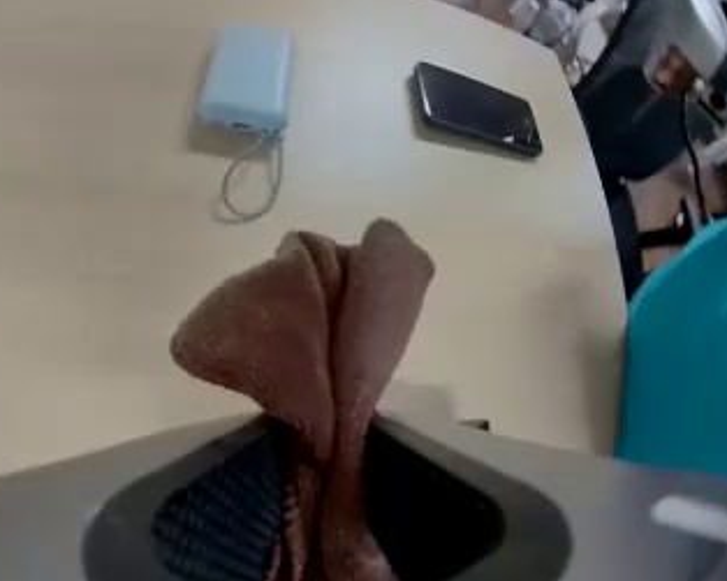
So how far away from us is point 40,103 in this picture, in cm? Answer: 16.7 cm
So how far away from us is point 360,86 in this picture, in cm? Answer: 28.5 cm
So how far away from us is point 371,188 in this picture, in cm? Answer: 27.0 cm
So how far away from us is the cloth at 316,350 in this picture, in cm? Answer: 10.6 cm
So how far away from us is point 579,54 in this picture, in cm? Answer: 177.0 cm
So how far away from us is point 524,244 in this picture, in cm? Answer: 33.1 cm
